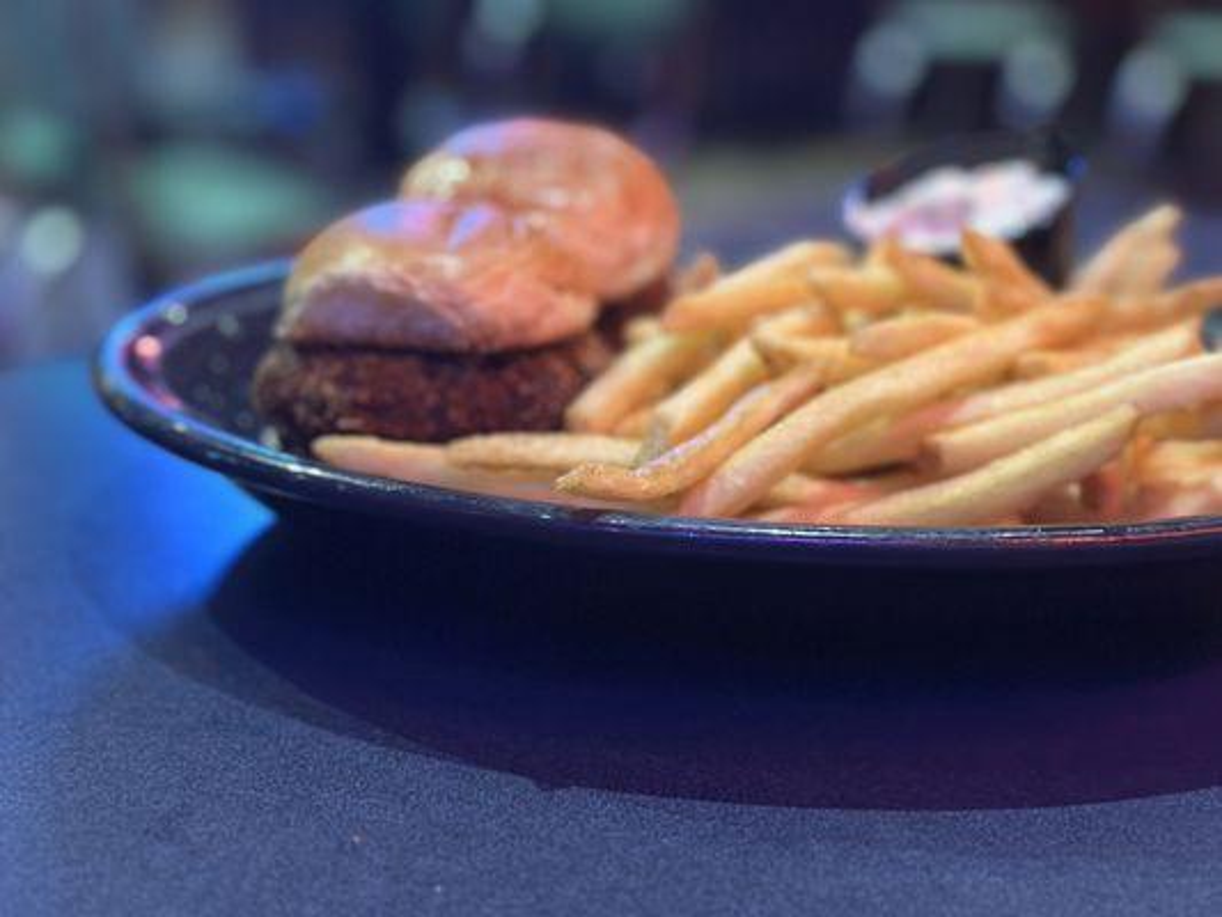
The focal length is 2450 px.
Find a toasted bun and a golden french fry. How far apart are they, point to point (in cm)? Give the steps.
Toasted bun: at (434, 283), depth ≈ 52.0 cm
Golden french fry: at (883, 400), depth ≈ 47.0 cm
Difference across the image ≈ 9.4 cm
Depth difference = 52.0 − 47.0 = 5.0 cm
Straight-line distance = √(difference across the image² + depth difference²) = √(9.4² + 5.0²) = 10.6 cm
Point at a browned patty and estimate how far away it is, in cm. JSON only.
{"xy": [423, 388], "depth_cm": 52.5}
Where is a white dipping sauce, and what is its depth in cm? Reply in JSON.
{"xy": [961, 205], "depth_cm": 67.2}
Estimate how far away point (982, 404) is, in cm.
48.2
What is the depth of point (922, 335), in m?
0.49
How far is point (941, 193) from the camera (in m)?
0.68
